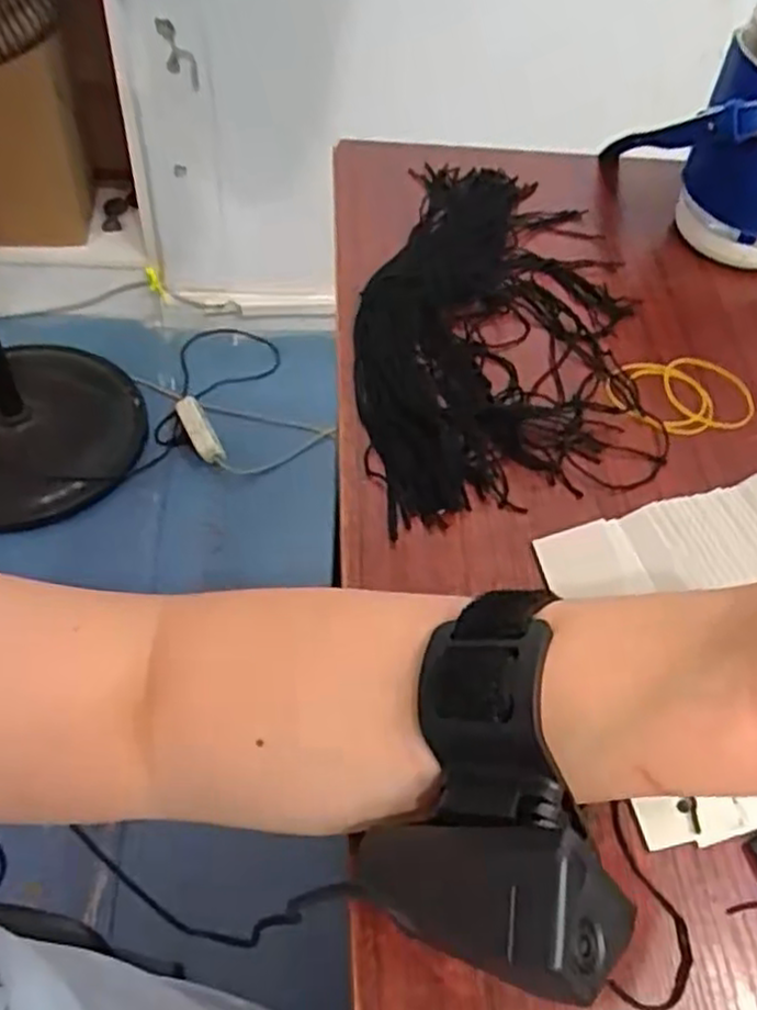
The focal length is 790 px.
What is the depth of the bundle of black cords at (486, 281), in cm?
41.7
